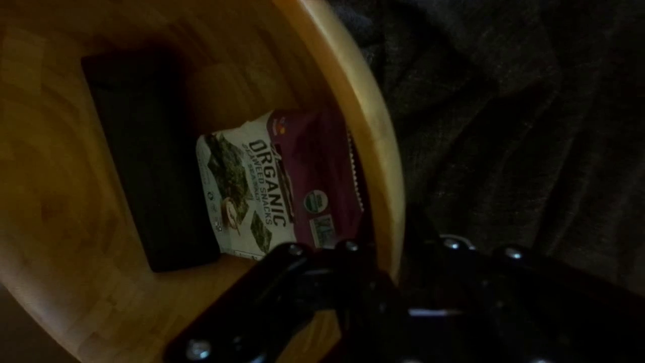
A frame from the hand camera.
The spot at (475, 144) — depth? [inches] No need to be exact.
14 inches
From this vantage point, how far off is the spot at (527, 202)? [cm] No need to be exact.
37 centimeters
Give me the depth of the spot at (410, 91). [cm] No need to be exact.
34 centimeters
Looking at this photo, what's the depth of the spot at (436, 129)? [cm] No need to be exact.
35 centimeters
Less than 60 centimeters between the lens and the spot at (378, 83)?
Yes
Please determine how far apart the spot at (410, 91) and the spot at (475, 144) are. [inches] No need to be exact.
3 inches
